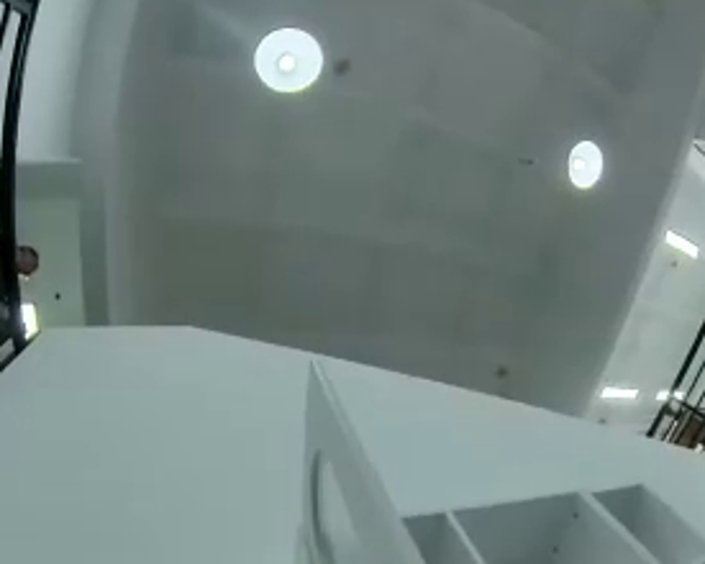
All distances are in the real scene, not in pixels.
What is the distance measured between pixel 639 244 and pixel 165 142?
21.020 ft

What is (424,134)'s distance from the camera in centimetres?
482.5

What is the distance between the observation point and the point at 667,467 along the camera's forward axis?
148.2 cm

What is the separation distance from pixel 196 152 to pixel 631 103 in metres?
5.63

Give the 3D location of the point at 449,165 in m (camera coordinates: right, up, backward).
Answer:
(1.153, 1.498, -4.957)

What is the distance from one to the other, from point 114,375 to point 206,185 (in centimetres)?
315.5

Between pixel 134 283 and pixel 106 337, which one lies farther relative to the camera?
pixel 134 283

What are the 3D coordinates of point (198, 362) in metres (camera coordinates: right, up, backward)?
(-0.754, -0.354, -1.880)

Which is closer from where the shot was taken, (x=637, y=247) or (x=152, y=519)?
(x=152, y=519)

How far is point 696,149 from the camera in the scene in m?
4.67

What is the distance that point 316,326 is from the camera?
16.870 feet

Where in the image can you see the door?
(352,511)

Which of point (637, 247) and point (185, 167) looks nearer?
point (185, 167)

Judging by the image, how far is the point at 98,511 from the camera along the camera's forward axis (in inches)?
33.27

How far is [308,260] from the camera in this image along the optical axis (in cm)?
494.2

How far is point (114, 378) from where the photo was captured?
63.19 inches

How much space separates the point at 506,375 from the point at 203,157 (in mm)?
5183

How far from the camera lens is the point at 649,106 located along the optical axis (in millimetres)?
4850
